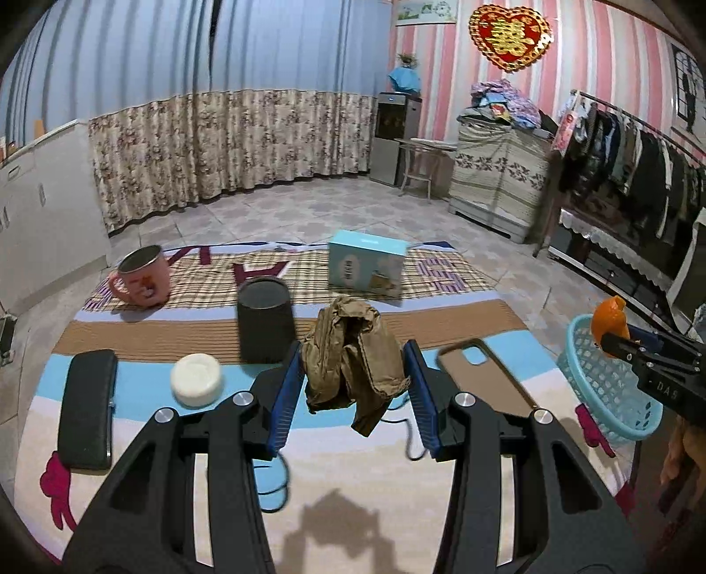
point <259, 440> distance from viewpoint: 59 millimetres.
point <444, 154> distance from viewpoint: 2238 millimetres.
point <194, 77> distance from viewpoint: 1372 millimetres.
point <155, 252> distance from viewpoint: 315 millimetres.
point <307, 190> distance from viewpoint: 2388 millimetres.
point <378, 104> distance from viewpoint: 2488 millimetres.
